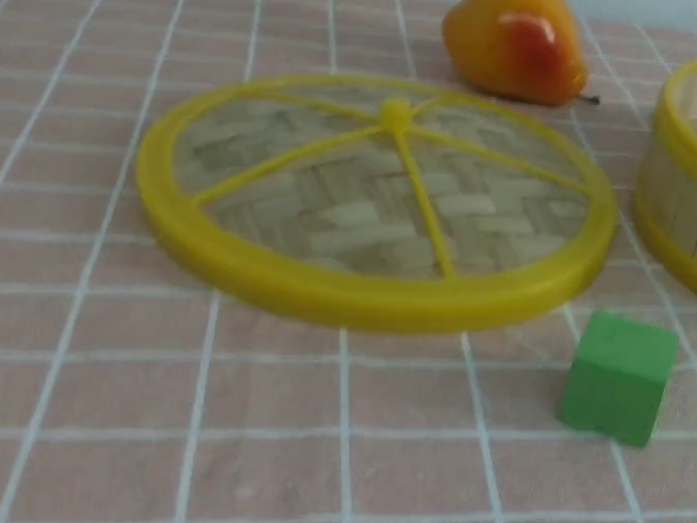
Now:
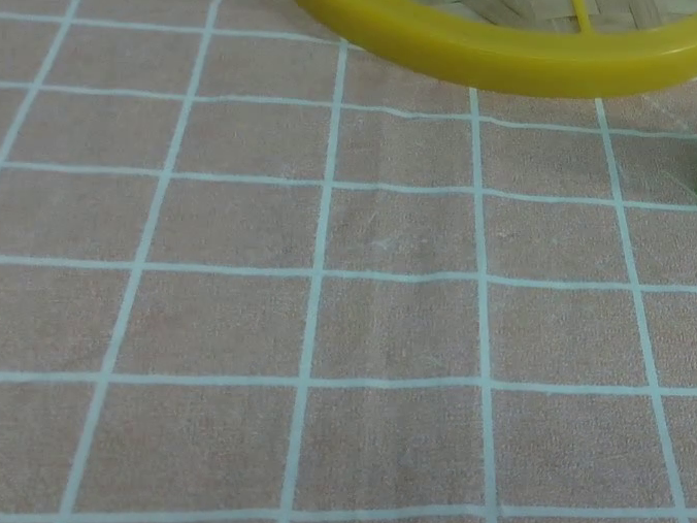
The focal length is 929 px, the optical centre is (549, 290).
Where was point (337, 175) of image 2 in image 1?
[203, 425]
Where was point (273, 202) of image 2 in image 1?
[138, 456]
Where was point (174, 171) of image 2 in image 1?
[39, 430]
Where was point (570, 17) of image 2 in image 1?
[434, 263]
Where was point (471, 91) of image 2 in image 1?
[341, 333]
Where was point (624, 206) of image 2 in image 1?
[488, 437]
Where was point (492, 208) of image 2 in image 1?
[358, 447]
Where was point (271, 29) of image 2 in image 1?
[147, 284]
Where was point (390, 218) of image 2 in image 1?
[256, 464]
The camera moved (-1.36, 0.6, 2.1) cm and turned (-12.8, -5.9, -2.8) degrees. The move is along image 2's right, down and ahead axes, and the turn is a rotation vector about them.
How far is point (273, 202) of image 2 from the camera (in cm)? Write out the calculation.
Match in image 1: (138, 456)
Lens distortion: small
Without the rotation = (138, 456) rotated by (12.8, 5.9, 2.8) degrees = (250, 227)
Shift in y = 227 − 202 = 25 px
Pixels from centre = 227 − 290 = -63 px
Depth = (focal length × move down − pixels from centre × move ahead) ÷ shift = (929 × 0.6 − (-63) × 2.1) ÷ 25 = (557.4 − (-132.3)) ÷ 25 = 689.7 ÷ 25 = 27.6 cm
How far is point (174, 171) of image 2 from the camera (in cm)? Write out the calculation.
Match in image 1: (39, 430)
Lens distortion: small
Without the rotation = (39, 430) rotated by (12.8, 5.9, 2.8) degrees = (159, 198)
Shift in y = 198 − 171 = 27 px
Pixels from centre = 198 − 290 = -92 px
Depth = (focal length × move down − pixels from centre × move ahead) ÷ shift = (929 × 0.6 − (-92) × 2.1) ÷ 27 = (557.4 − (-193.2)) ÷ 27 = 750.6 ÷ 27 = 27.8 cm
